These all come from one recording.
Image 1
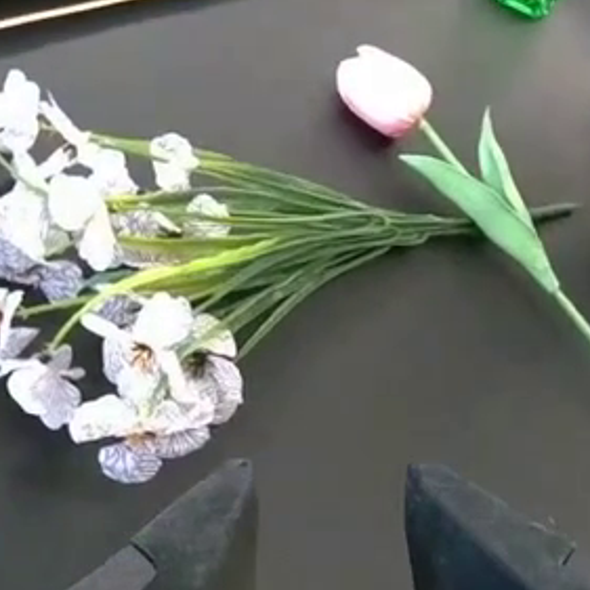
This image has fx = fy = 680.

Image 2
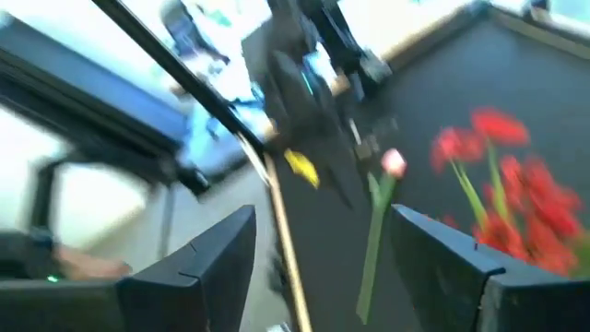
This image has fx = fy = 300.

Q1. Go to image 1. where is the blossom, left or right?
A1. left

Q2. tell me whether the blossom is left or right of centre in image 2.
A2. right

